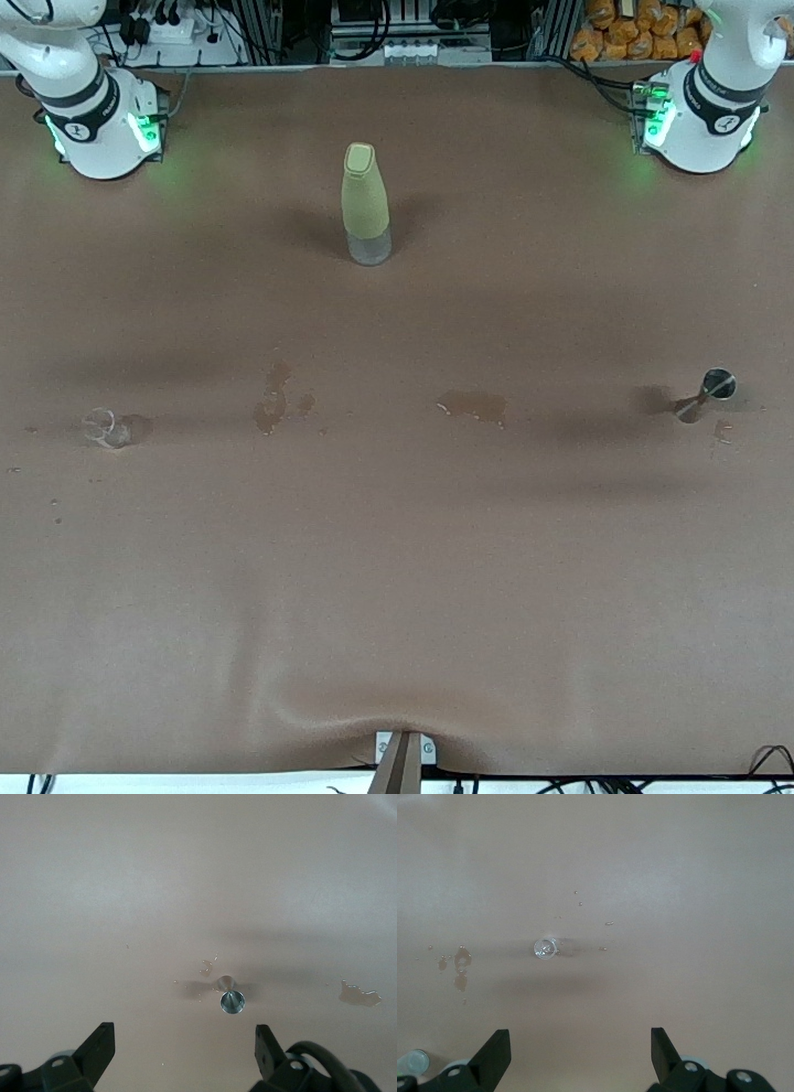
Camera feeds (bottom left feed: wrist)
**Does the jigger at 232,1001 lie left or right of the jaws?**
I'd say right.

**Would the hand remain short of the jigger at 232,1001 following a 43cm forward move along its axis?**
no

